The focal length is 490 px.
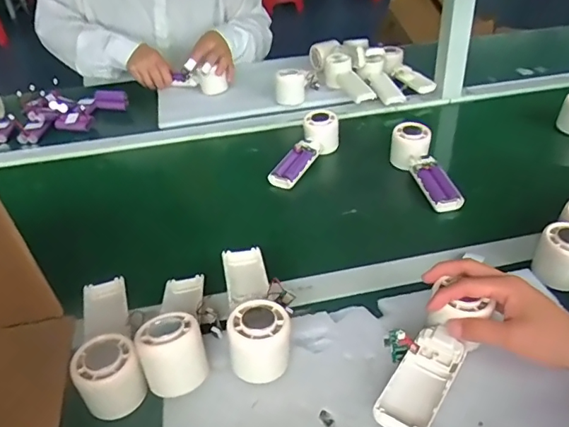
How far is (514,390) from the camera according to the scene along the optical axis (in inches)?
17.03

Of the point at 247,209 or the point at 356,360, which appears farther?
the point at 247,209

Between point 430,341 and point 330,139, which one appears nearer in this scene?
point 430,341

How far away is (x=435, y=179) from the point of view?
0.683 meters

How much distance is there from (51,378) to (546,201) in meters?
0.843

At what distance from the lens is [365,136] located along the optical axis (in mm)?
854

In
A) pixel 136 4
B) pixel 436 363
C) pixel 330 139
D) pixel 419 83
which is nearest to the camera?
pixel 436 363

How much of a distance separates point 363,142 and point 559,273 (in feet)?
1.301

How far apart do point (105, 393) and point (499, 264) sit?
1.453 ft

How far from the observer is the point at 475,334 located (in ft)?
1.383

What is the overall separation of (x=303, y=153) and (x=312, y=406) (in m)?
0.421

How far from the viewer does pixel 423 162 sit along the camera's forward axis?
2.316 ft

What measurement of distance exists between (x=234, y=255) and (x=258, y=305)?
116 millimetres

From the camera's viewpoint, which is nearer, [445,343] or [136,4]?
[445,343]

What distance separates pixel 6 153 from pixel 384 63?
728 millimetres

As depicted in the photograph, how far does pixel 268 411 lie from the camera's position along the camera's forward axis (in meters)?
0.421

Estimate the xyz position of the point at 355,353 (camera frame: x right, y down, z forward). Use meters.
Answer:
(0.067, 0.134, 0.472)

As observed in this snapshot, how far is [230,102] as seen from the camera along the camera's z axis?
1.021 metres

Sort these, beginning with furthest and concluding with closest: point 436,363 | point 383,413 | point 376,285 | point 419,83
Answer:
point 419,83, point 376,285, point 436,363, point 383,413

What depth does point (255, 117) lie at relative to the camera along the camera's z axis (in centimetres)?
92.8

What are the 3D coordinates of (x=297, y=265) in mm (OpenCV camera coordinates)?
(17, 71, 673)

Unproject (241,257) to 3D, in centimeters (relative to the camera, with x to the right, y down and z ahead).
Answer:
(-4.9, 5.0, 55.8)

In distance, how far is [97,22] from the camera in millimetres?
1113
